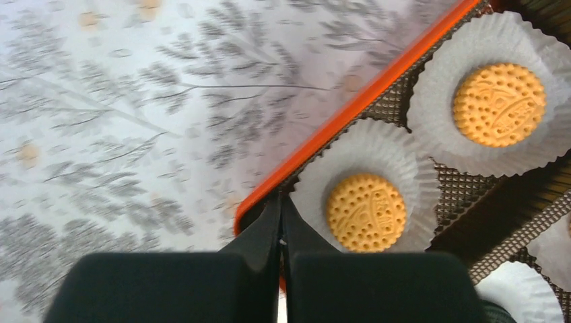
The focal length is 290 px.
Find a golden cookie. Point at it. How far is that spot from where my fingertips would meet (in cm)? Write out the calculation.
Where the fingertips would meet: at (282, 201), depth ≈ 14.9 cm
Golden cookie: at (500, 102), depth ≈ 15.5 cm
Ahead = object depth - fingertip depth = 15.5 - 14.9 = 0.6 cm
Right of the fingertips ≈ 11.8 cm
Down from the fingertips ≈ -5.2 cm
Total distance = √(ahead² + right² + down²) = √(0.6² + 11.8² + (-5.2)²) = 12.9 cm
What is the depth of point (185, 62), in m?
0.184
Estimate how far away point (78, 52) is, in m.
0.186
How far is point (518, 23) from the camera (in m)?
0.153
